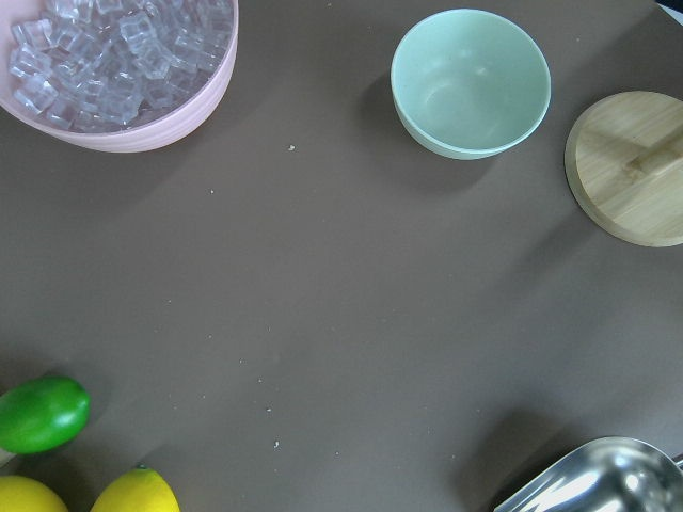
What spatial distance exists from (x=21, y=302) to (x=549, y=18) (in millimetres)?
556

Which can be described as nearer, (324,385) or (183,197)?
(324,385)

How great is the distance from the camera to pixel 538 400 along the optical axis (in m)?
0.409

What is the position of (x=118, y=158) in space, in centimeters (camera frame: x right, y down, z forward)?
(-20.2, -8.7, 44.5)

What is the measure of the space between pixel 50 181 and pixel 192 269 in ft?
0.500

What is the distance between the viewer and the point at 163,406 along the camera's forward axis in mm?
399

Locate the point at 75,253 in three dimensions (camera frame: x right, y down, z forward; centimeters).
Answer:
(-23.1, -0.1, 42.5)

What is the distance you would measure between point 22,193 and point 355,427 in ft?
1.159

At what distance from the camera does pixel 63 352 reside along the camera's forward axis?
0.406 metres

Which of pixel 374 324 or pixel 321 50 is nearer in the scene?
pixel 374 324

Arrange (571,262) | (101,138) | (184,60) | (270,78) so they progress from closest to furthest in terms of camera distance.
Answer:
1. (101,138)
2. (184,60)
3. (571,262)
4. (270,78)

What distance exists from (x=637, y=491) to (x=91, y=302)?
1.511 feet

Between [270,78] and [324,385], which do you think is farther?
[270,78]

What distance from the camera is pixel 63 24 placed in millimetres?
411

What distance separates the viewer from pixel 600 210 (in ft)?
1.432

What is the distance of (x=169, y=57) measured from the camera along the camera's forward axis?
15.81 inches

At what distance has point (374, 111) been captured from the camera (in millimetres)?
463

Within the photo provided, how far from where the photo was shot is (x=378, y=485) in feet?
1.282

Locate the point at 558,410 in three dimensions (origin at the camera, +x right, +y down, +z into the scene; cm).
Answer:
(17.8, 12.9, 40.8)

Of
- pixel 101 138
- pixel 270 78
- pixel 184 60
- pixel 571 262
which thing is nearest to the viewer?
pixel 101 138

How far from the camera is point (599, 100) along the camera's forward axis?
0.466 m

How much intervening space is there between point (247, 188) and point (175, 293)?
0.111 m

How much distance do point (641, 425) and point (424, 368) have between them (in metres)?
0.186
